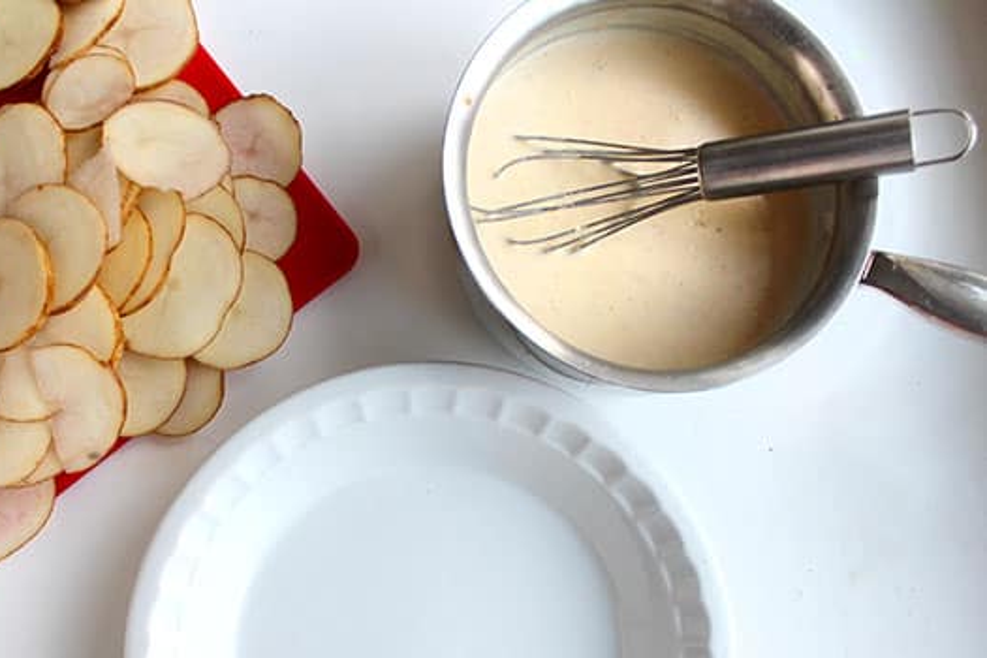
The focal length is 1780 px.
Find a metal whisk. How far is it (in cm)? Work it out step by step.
Position in the image: (717, 170)
Endpoints: (472, 207), (976, 128)
Size in the image = √((976 − 472)² + (207 − 128)²) = 510 px
Actual size ≈ 19.9 cm
Distance = focal length × actual size ÷ size in the image = 1780 × 19.9 ÷ 510 = 69.5 cm
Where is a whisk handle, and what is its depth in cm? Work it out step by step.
Position in the image: (807, 156)
Endpoints: (700, 173), (912, 138)
Size in the image = √((912 − 700)² + (173 − 138)²) = 215 px
Actual size ≈ 8.3 cm
Distance = focal length × actual size ÷ size in the image = 1780 × 8.3 ÷ 215 = 68.7 cm
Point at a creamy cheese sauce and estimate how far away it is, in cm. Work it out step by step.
Position in the image: (657, 258)
Endpoints: (536, 51), (743, 352)
Size in the image = √((743 − 536)² + (352 − 51)²) = 365 px
Actual size ≈ 15.0 cm
Distance = focal length × actual size ÷ size in the image = 1780 × 15.0 ÷ 365 = 73.2 cm
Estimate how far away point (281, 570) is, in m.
0.790
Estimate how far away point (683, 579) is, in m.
0.768
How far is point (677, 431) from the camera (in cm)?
80.7
